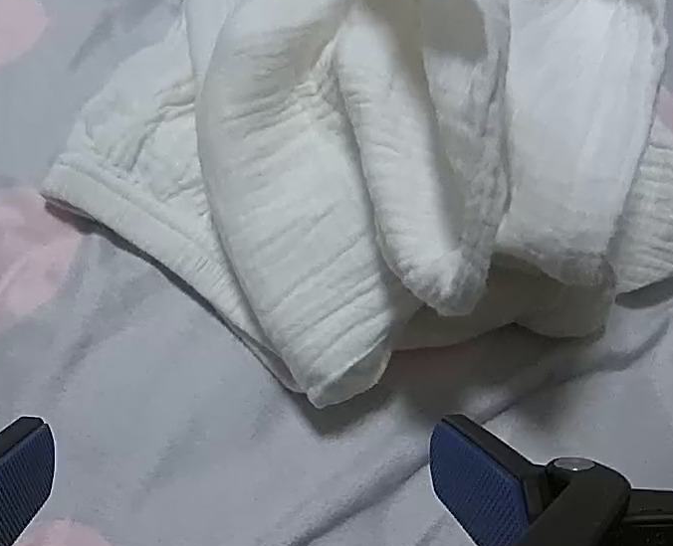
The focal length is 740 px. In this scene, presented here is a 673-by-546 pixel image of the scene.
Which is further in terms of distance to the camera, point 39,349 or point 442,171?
point 39,349

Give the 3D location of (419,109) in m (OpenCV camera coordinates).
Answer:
(0.028, -0.053, 0.238)

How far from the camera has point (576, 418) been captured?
0.933 feet

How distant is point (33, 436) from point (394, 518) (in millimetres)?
161

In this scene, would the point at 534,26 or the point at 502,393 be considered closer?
the point at 534,26

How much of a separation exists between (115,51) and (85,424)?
0.655ft

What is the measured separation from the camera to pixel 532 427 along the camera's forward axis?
0.280 meters

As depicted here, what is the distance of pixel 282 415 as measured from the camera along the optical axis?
0.889 feet

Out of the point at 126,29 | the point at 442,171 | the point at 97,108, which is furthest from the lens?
the point at 126,29

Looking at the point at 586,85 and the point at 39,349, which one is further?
the point at 39,349

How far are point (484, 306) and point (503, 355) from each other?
0.083ft

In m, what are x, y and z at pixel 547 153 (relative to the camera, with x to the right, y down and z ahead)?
(0.063, -0.035, 0.213)

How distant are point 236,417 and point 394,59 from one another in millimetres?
140

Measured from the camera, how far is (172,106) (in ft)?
1.007

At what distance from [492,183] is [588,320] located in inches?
5.05

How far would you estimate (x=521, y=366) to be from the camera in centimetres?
29.1

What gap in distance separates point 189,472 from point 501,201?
0.470 feet

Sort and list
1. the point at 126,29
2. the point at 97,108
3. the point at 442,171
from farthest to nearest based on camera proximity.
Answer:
the point at 126,29
the point at 97,108
the point at 442,171

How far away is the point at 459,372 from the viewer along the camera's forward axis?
287 millimetres

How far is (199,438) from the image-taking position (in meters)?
0.263

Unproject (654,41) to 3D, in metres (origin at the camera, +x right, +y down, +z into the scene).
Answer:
(0.108, -0.076, 0.226)

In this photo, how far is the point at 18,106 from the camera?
1.101 feet

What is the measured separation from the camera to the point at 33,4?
0.377 meters
